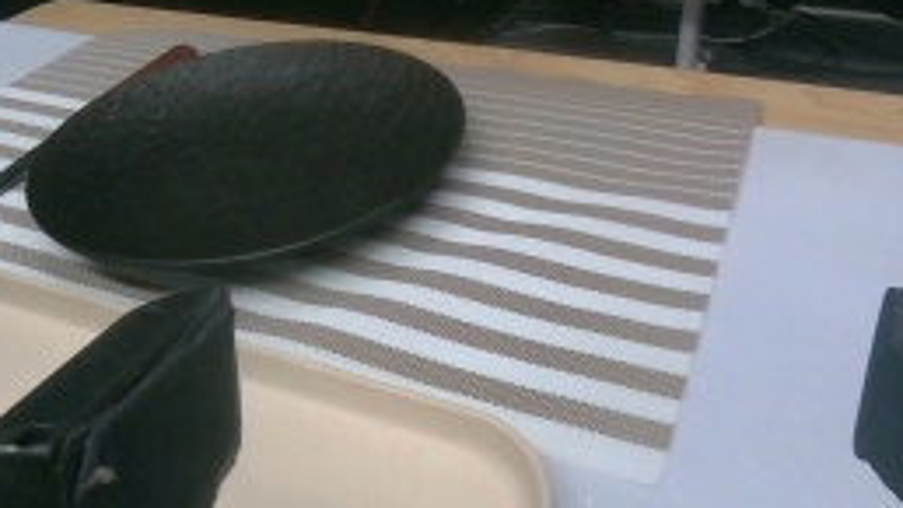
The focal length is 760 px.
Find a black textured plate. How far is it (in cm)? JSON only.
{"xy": [267, 145], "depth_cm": 38.9}
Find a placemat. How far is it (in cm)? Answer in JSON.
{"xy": [516, 303], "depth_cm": 29.9}
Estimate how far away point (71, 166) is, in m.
0.368
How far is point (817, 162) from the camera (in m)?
0.363
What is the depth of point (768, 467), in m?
0.235
